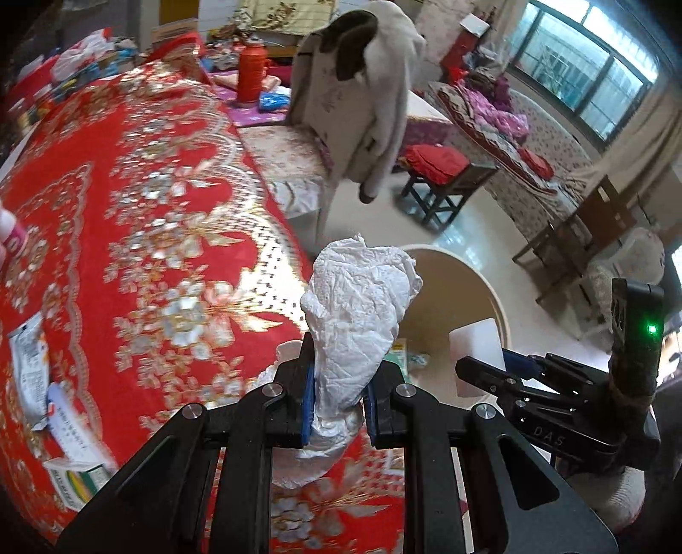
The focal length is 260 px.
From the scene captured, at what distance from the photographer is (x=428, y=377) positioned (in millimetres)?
516

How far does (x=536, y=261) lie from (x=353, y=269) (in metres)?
2.203

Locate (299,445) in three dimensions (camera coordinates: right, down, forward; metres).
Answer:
(-0.011, 0.047, 0.063)

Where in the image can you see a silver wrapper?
[30, 362]

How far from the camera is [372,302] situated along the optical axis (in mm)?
92

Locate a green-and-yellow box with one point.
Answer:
[75, 486]

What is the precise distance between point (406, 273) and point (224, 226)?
238 mm

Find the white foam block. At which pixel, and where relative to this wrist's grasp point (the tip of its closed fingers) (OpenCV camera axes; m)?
[475,345], offset (0.104, 0.016, 0.044)

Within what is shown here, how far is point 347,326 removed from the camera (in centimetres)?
8.8

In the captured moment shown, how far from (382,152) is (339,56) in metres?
0.293

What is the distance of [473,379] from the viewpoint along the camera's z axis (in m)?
0.161

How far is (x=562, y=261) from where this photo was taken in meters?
1.516

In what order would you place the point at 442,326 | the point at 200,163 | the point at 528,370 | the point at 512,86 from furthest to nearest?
the point at 512,86 > the point at 442,326 > the point at 200,163 > the point at 528,370

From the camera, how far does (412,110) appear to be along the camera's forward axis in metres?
1.369

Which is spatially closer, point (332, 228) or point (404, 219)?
point (332, 228)

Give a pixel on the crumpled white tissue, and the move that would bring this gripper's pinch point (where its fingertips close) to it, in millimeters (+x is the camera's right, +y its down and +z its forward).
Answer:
(356, 315), offset (7, -22, -41)

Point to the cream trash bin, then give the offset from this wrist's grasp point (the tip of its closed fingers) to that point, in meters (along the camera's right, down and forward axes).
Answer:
(490,294), offset (0.256, -0.008, 0.254)

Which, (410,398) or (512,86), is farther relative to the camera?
(512,86)

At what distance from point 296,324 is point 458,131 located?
2407 millimetres

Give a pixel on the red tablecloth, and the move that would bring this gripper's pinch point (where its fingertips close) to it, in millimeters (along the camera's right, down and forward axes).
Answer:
[141, 239], offset (-228, -81, 111)

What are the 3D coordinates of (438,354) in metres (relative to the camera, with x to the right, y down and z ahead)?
(0.216, 0.162, 0.518)

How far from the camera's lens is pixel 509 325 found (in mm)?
1272

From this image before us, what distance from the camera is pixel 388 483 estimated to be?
18.1 cm
